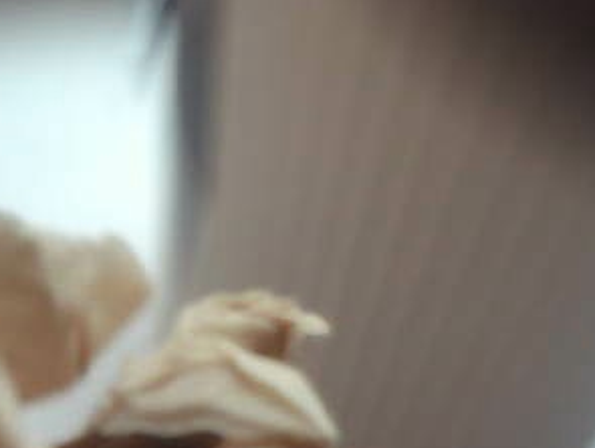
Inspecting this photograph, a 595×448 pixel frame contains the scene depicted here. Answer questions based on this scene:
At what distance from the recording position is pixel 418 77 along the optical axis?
0.196 metres

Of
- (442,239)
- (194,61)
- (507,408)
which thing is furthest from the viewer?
(507,408)

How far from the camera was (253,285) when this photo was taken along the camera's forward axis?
0.286 m

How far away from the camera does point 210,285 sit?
0.311 metres

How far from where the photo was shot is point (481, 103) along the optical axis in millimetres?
195

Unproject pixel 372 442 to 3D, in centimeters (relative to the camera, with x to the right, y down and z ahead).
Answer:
(2.5, 7.2, 31.2)

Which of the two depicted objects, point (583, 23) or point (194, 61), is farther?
point (194, 61)

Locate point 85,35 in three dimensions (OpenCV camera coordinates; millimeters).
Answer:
(-109, -97, 465)

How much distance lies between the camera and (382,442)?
311 mm

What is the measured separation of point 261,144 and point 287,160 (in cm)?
1.0

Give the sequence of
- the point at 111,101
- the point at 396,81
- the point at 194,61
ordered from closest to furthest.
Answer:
the point at 396,81 → the point at 194,61 → the point at 111,101

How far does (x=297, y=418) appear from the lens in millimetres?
100

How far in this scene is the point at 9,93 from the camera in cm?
43.3

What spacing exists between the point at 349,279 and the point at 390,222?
28 mm

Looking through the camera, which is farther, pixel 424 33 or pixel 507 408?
pixel 507 408

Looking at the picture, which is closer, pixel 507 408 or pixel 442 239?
pixel 442 239

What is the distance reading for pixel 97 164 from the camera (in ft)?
1.363

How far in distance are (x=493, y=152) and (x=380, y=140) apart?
0.087 ft

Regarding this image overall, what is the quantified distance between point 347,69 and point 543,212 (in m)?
0.058

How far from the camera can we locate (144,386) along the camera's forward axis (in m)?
0.102

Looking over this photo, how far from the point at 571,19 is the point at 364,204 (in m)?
0.078

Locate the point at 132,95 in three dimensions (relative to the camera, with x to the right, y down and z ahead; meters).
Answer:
(-0.081, -0.063, 0.444)
